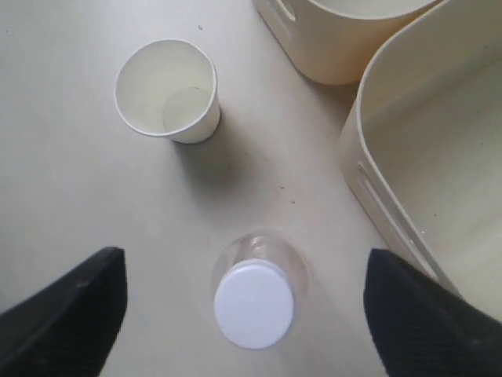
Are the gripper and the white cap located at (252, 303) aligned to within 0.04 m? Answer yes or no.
No

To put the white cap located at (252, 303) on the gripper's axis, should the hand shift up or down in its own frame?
Down

